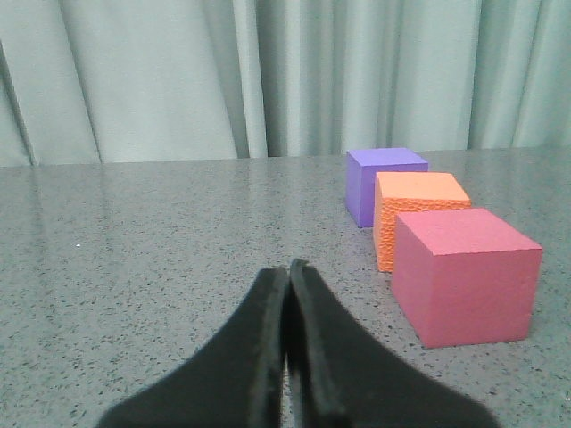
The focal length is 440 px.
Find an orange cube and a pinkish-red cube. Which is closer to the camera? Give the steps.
Orange cube: pixel (401, 192), depth ≈ 31.9 cm
Pinkish-red cube: pixel (467, 271), depth ≈ 23.4 cm
Comparison: 23.4 < 31.9
Answer: pinkish-red cube
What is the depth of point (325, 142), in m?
0.685
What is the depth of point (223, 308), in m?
0.289
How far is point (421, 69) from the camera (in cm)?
62.2
